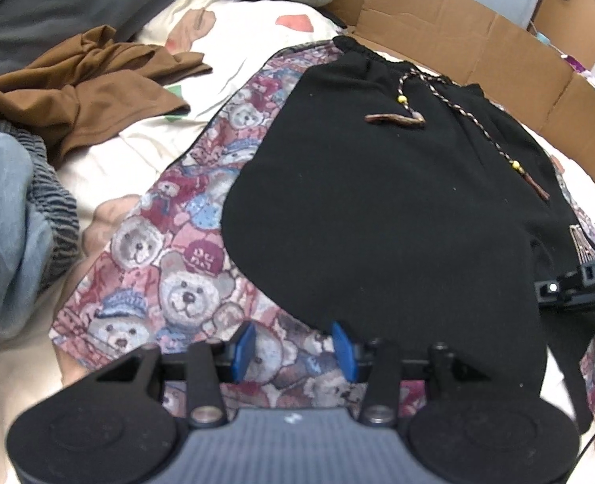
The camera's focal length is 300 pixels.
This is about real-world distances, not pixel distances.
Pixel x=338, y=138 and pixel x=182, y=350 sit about 22.5 cm from each other.
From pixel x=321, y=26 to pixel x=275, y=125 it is 29.3 cm.
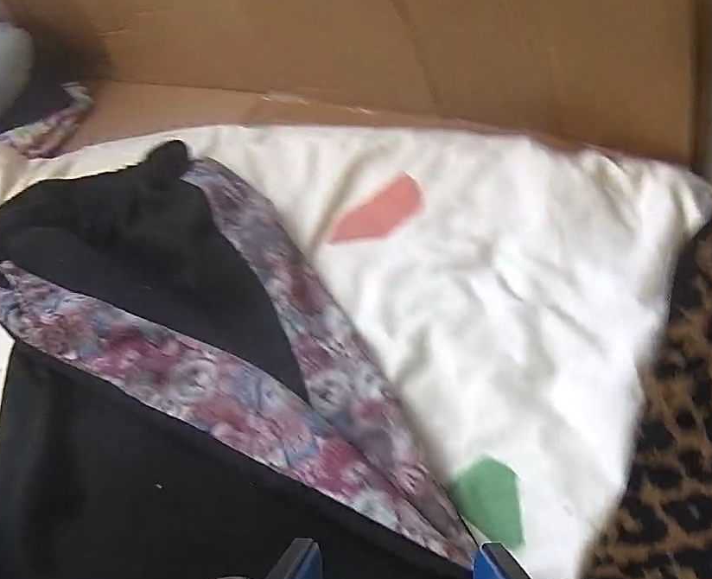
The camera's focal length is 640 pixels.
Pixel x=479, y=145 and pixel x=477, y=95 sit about 5.3 cm from each other.
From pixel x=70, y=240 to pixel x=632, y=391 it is 41.8 cm.
